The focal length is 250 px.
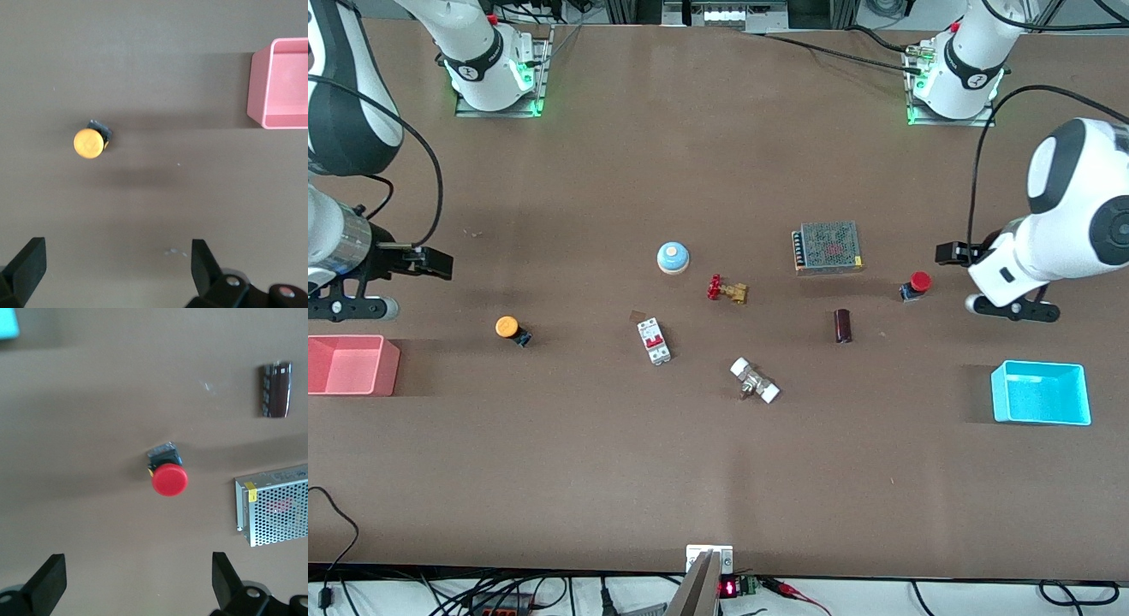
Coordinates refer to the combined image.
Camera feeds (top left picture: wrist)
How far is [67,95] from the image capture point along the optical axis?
1.223 ft

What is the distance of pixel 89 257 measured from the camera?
453 millimetres

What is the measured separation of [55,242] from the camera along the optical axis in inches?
17.38

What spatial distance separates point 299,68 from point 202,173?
0.211 metres

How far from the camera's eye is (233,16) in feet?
1.168

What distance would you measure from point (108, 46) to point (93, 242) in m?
0.332

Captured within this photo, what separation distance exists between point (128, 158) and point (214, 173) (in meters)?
0.145

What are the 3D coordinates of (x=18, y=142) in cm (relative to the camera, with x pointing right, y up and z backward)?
(-22.0, 1.9, -38.8)

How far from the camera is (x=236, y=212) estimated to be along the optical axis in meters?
0.440

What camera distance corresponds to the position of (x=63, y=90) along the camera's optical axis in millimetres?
370

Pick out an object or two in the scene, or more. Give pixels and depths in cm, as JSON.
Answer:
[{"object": "yellow button", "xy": [88, 142], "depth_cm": 31.4}]

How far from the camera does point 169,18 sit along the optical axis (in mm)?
352

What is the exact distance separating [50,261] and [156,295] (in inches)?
8.42

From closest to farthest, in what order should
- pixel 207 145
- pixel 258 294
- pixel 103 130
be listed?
pixel 258 294, pixel 103 130, pixel 207 145

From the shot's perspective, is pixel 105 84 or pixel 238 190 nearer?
pixel 105 84

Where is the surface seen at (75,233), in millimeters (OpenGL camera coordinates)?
(-142, -144, -439)

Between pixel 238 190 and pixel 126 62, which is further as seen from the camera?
pixel 238 190

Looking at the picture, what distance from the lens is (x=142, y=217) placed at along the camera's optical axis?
0.435 metres
